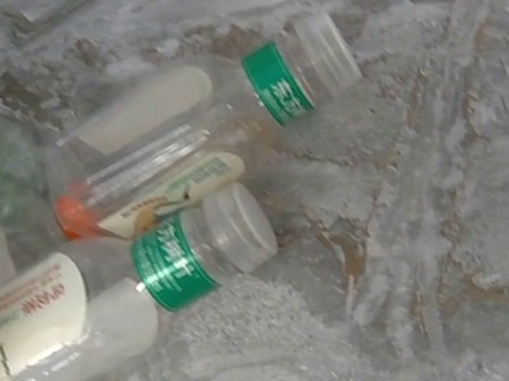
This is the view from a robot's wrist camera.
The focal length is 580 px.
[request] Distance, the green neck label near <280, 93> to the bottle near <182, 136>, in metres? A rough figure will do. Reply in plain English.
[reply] Somewhere around 0.06 m.
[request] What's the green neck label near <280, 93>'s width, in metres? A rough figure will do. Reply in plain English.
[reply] Approximately 0.02 m.
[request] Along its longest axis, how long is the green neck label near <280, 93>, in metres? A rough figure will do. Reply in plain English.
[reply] Maybe 0.04 m.
